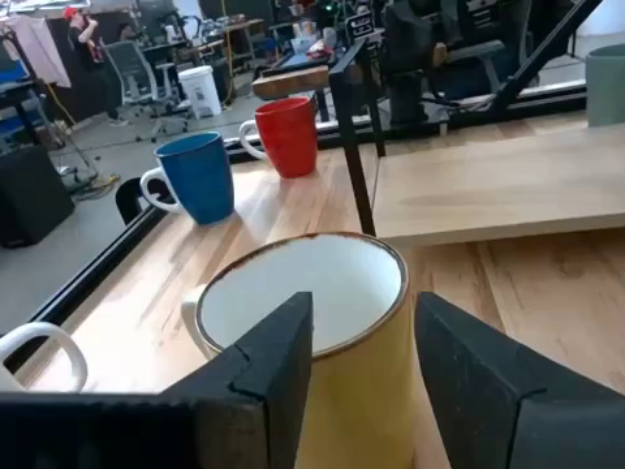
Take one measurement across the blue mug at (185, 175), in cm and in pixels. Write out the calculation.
Actual span ≈ 11.1 cm
Endpoints: (178, 140), (194, 219)
Span in the image = √((194 − 178)² + (219 − 140)²) = 81 px
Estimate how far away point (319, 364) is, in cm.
15.1
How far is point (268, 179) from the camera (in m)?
0.663
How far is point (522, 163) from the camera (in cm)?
42.3
